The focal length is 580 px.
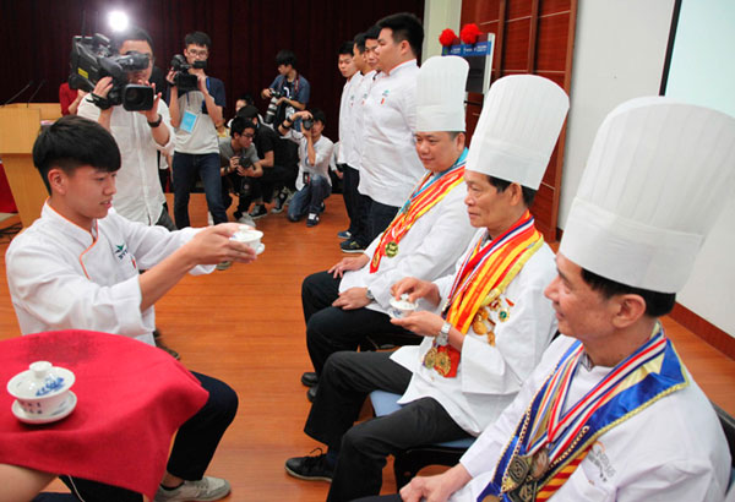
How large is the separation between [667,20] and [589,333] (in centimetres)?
324

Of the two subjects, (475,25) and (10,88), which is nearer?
(475,25)

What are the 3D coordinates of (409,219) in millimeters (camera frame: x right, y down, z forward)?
(174, -129, 2379)

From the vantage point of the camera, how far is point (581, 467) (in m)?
1.10

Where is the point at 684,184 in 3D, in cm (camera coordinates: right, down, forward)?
(56, -12, 102)

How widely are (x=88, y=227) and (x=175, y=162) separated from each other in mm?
2700

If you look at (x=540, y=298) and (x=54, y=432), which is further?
(x=540, y=298)

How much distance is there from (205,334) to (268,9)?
641 cm

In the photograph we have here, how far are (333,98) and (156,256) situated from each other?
716 cm

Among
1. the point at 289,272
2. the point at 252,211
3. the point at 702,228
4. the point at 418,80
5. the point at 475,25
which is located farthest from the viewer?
the point at 475,25

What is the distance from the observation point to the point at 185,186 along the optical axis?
14.5ft

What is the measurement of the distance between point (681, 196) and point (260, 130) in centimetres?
496

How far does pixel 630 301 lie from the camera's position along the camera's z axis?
1063 mm

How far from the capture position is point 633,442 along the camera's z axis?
1022mm

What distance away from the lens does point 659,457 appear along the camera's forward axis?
98cm

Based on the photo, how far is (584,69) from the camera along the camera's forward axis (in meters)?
4.59

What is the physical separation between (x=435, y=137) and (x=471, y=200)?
25.5 inches

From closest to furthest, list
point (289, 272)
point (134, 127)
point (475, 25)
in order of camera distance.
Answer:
point (134, 127) → point (289, 272) → point (475, 25)

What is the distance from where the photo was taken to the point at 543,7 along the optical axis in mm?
5285

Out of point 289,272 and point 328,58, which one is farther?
point 328,58

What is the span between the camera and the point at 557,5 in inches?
196

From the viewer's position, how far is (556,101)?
5.41 feet

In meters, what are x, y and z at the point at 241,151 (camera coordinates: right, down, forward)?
(-1.19, -0.94, 5.46)
